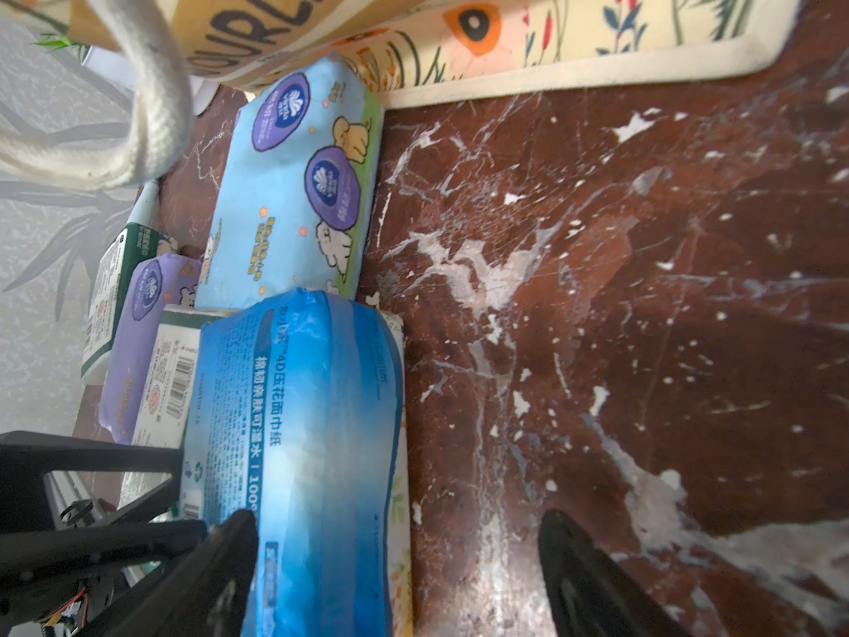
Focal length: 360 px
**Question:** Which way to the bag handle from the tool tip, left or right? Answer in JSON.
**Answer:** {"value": "left"}

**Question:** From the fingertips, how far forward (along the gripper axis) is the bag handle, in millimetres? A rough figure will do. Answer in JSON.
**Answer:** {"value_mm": 73}

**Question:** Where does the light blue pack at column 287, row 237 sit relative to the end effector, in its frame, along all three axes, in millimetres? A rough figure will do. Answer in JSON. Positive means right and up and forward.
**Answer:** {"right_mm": -54, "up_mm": 43, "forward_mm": 112}

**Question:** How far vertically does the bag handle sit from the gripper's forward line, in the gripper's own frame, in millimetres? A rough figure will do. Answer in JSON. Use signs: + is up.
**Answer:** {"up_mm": 76}

